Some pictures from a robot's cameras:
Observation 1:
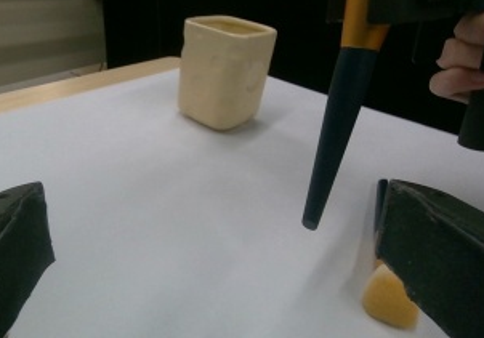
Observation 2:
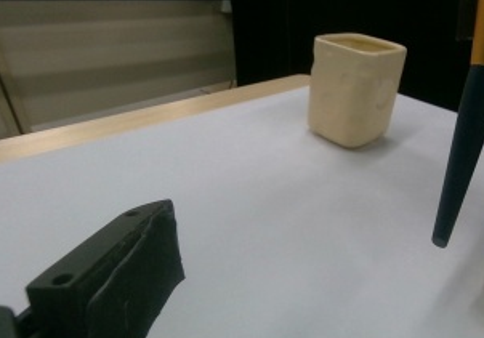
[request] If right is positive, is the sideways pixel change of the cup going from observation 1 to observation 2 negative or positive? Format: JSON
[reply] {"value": "positive"}
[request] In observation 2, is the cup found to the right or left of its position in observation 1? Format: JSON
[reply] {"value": "right"}
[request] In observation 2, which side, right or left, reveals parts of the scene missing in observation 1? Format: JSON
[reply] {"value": "left"}
